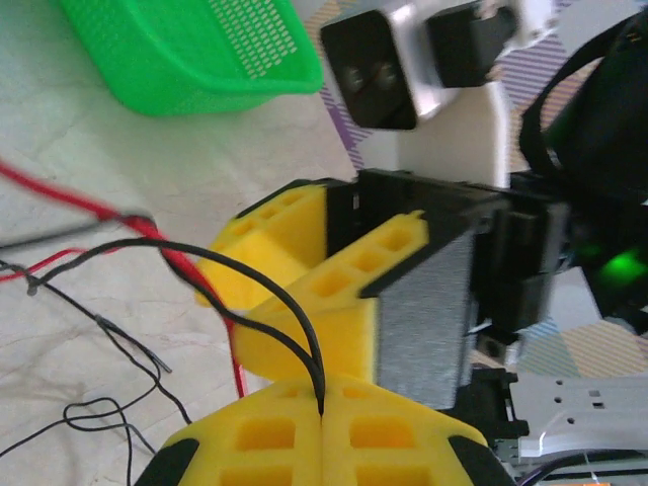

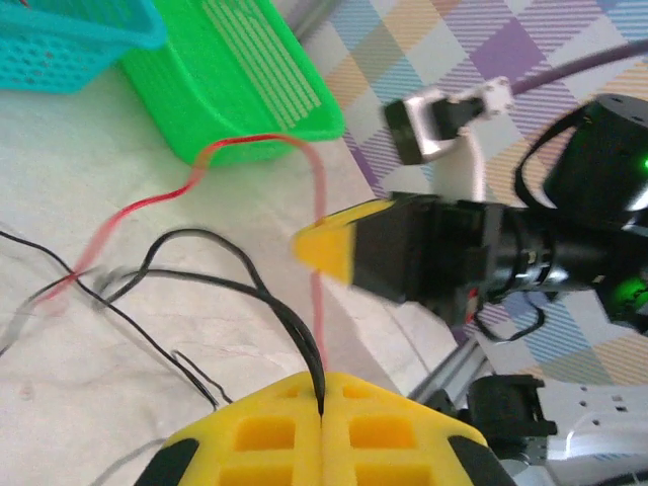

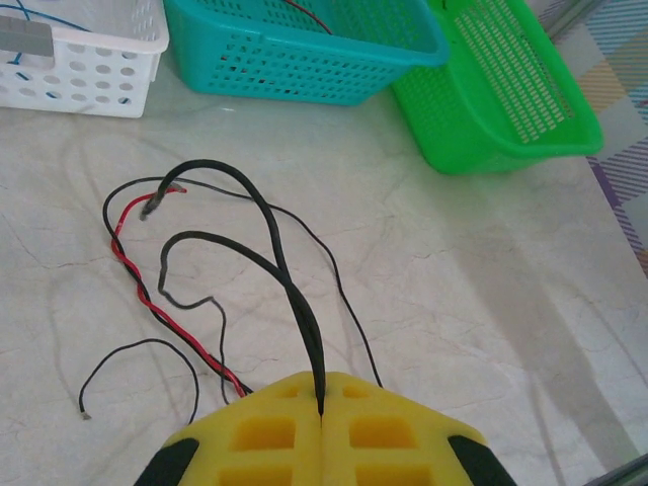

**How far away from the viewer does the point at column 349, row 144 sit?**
About 42.0 cm.

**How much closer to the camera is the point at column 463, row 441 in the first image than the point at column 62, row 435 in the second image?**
18.0 cm.

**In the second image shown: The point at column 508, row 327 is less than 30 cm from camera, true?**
No.

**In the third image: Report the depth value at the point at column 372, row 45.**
About 31.8 cm.

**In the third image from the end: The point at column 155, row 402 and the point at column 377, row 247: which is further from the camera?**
The point at column 155, row 402.

